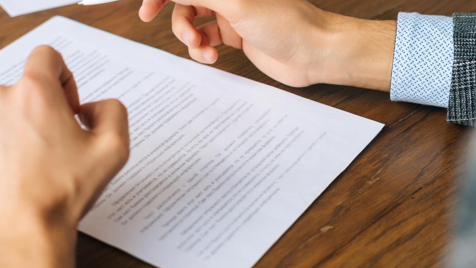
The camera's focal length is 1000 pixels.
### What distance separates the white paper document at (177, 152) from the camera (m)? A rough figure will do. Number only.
0.67

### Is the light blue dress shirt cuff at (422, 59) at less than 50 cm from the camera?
No

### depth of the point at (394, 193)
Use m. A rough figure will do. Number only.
0.64

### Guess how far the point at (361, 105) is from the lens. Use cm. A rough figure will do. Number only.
71

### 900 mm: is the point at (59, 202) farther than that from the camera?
No

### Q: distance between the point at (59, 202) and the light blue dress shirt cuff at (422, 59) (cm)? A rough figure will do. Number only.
29

